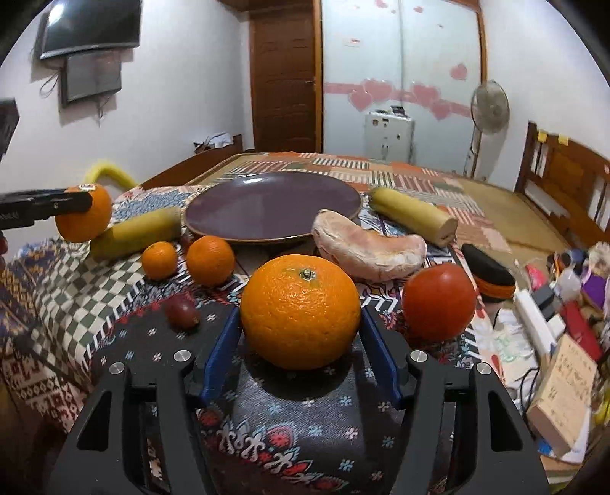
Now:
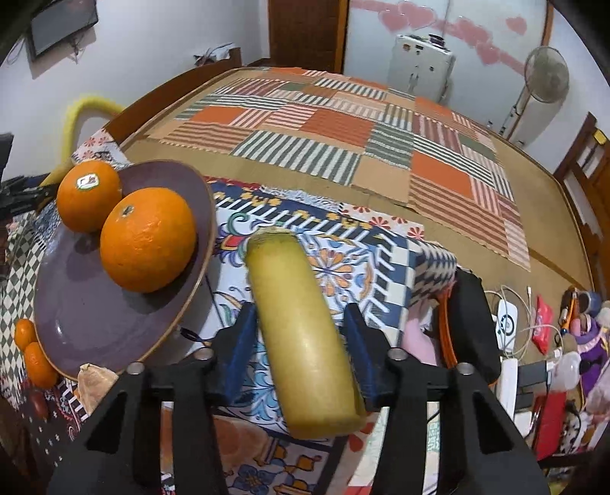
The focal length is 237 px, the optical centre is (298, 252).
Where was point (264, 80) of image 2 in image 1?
[269, 162]
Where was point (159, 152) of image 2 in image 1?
hidden
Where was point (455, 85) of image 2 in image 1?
[418, 146]
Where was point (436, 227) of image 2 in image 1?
hidden
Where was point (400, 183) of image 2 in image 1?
hidden
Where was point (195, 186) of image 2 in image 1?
[323, 179]
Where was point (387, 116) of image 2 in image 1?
[375, 179]
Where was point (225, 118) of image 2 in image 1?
hidden
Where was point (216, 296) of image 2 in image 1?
[359, 219]
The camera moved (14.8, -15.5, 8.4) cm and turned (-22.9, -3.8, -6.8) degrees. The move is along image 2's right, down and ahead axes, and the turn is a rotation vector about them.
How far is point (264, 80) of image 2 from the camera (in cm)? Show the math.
Match in image 1: (269, 162)
Lens distortion: too large to triangulate
Estimated depth ~ 81.2 cm
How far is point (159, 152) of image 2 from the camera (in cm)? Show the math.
Match in image 1: hidden, so can't triangulate
Estimated depth ~ 54.3 cm
